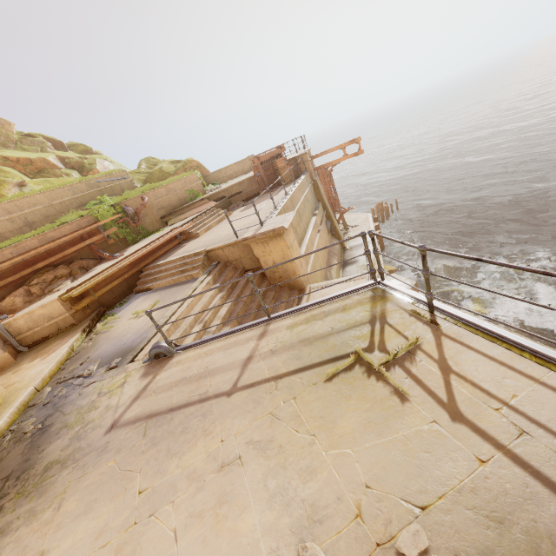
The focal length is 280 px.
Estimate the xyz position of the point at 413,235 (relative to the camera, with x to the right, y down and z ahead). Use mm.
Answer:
(11321, -3531, 23297)

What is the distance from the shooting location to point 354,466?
2.54 meters

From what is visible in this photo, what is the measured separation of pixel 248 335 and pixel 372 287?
238 cm

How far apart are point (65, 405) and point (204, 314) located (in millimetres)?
3428

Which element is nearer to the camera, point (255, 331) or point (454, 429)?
point (454, 429)

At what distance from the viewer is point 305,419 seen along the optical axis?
314 cm

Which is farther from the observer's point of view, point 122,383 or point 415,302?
point 122,383

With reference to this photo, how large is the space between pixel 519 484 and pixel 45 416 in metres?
7.00

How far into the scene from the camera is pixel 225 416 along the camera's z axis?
361cm

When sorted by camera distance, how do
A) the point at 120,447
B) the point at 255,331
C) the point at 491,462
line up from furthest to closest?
the point at 255,331
the point at 120,447
the point at 491,462

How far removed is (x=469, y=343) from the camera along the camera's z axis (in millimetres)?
3203

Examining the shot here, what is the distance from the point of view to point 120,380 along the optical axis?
5.37 meters

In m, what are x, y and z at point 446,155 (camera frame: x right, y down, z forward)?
(25.40, -18.34, 41.78)

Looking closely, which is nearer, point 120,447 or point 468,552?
point 468,552

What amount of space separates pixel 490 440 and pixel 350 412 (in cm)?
121

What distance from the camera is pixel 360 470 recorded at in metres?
2.49

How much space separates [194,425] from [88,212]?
1235cm

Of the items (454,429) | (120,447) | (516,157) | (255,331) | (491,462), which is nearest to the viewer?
(491,462)

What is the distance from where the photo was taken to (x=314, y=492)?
247 cm

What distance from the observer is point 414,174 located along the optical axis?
3962 centimetres

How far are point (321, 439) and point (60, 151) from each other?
2957cm

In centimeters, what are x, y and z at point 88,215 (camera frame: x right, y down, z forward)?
(-824, -273, 1207)

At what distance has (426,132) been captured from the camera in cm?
6825
